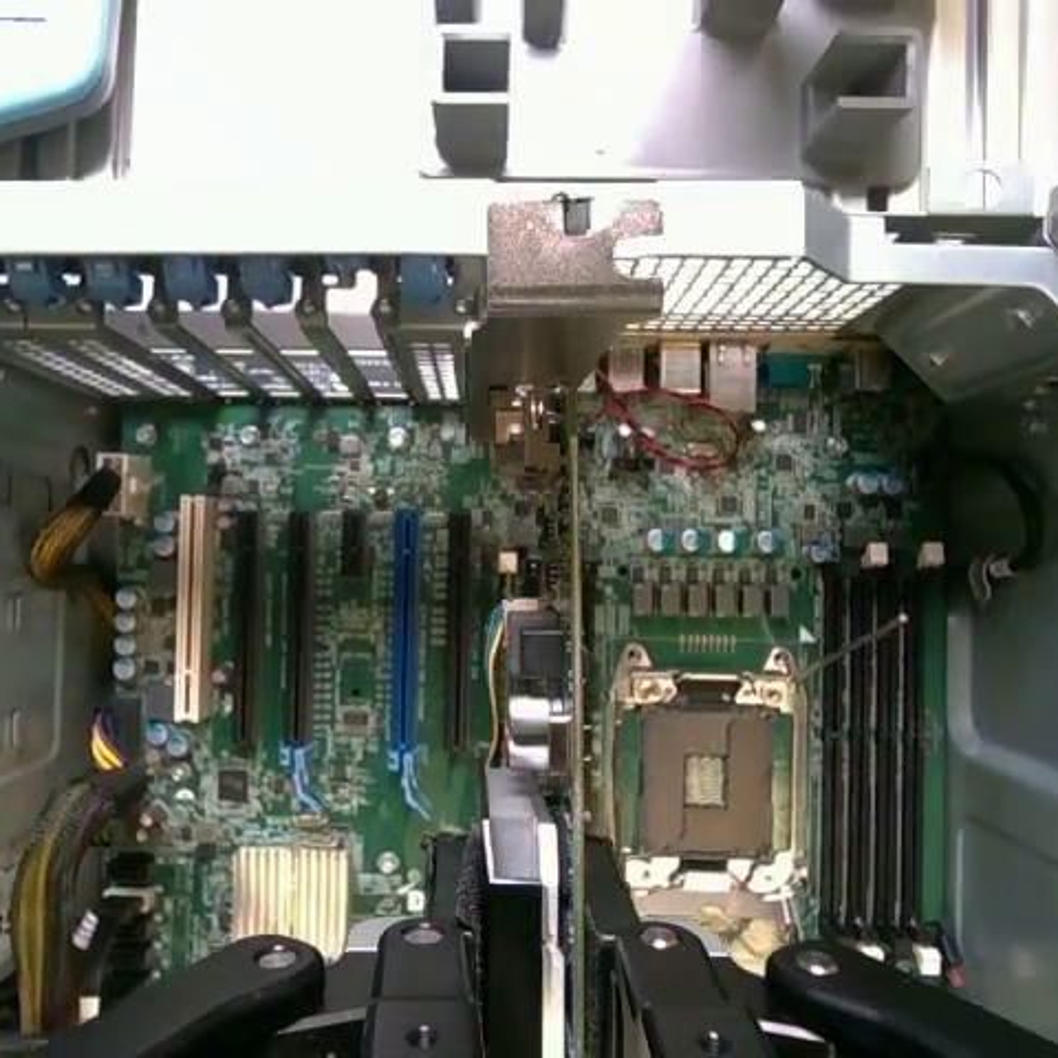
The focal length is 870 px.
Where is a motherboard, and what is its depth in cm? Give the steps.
Location: (338, 574)
Edges: (115, 679), (937, 647)
Size in pixels = sqrt((937 - 115)^2 + (679 - 647)^2) = 823 px
Physical size: about 31.9 cm
Distance from the camera = focal length * physical size / size in pixels = 870 * 31.9 / 823 = 33.7 cm
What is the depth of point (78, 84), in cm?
33.5
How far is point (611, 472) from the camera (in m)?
0.338
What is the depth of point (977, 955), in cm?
30.6
